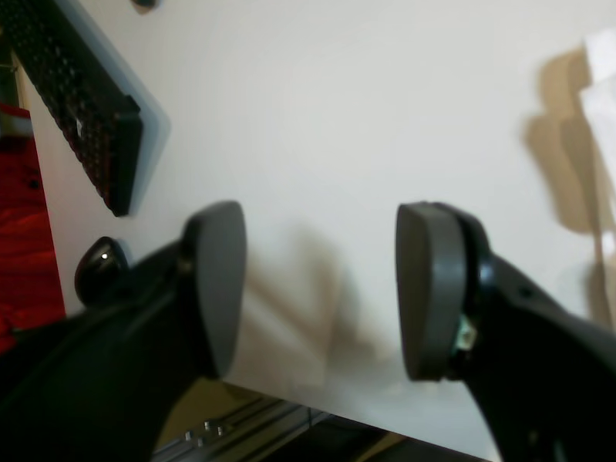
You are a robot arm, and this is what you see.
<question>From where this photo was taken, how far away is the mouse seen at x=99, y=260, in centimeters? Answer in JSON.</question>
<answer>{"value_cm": 48.7}</answer>
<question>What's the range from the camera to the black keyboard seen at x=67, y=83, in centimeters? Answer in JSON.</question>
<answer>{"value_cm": 44.6}</answer>
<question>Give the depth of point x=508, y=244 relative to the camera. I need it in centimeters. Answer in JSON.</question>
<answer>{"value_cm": 19.6}</answer>
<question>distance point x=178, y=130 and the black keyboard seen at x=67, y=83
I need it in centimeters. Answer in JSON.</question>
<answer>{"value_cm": 15.9}</answer>
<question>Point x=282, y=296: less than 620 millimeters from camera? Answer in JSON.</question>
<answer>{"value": true}</answer>
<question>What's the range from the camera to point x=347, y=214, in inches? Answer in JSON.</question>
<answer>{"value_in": 10.3}</answer>
